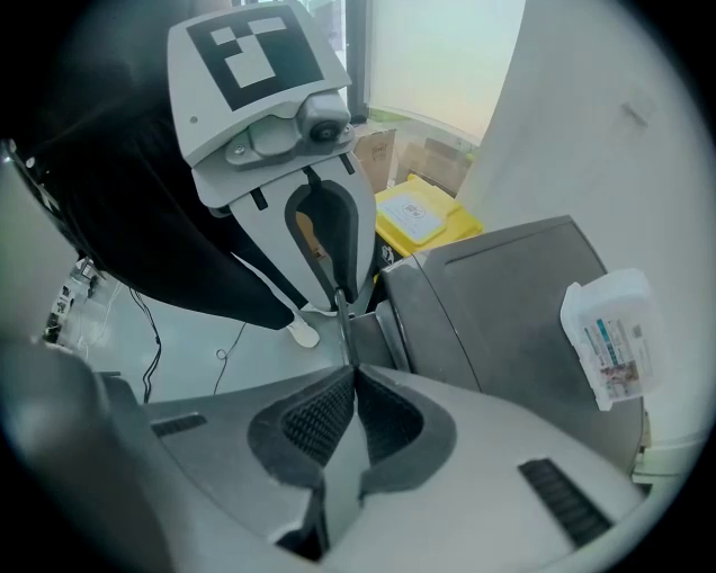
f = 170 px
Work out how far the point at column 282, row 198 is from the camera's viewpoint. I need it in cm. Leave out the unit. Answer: 9.0
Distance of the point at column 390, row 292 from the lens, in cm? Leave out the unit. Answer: 13.0
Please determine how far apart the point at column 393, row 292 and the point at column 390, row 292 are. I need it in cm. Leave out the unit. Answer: 0.3
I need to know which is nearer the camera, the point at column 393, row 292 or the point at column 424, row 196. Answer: point at column 393, row 292
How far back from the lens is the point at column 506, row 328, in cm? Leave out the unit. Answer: 11.4
